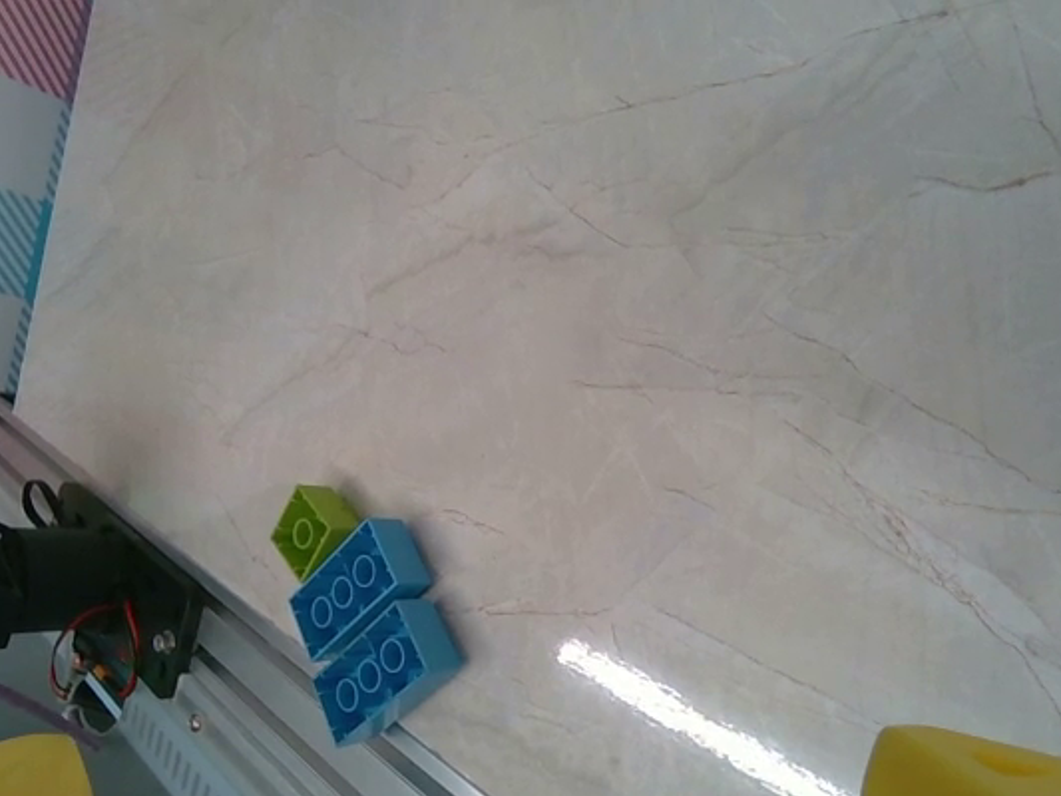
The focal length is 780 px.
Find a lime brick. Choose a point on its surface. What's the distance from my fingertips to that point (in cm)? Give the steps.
Where the fingertips would meet: pixel (473, 771), depth ≈ 9.3 cm
Lime brick: pixel (313, 522), depth ≈ 34.2 cm
Forward = object depth − fingertip depth = 34.2 − 9.3 = 24.9 cm
Right of the fingertips ≈ -6.6 cm
Down from the fingertips ≈ -1.5 cm
Distance = √(forward² + right² + down²) = √(24.9² + (-6.6)² + (-1.5)²) = 25.8 cm
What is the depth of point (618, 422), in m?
0.27
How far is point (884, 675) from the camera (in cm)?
20.8
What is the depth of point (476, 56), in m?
0.33
